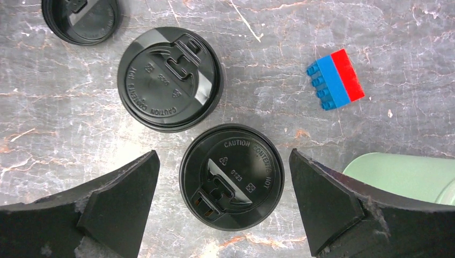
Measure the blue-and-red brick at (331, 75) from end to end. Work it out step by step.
Actual size ≈ 6.3 cm
Edges: (324, 57), (344, 104)
Size in the image = √((344 - 324)² + (104 - 57)²) = 51 px
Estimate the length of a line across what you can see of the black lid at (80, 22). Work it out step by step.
Actual size ≈ 8.8 cm
Edges: (46, 22), (119, 22)
Size in the image = 119 - 46 = 73 px
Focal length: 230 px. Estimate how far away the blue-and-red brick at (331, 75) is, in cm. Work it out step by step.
Depth = focal length × actual size / size in the image = 230 × 6.3 / 51 = 28.4 cm
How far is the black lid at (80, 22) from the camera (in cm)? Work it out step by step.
Depth = focal length × actual size / size in the image = 230 × 8.8 / 73 = 27.7 cm
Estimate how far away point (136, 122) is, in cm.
30.5
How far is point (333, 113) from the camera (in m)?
0.310
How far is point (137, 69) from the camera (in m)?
0.189
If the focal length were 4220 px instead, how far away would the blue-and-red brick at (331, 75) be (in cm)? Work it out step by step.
Depth = focal length × actual size / size in the image = 4220 × 6.3 / 51 = 521.3 cm
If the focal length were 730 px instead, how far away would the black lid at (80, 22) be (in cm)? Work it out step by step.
Depth = focal length × actual size / size in the image = 730 × 8.8 / 73 = 88.0 cm
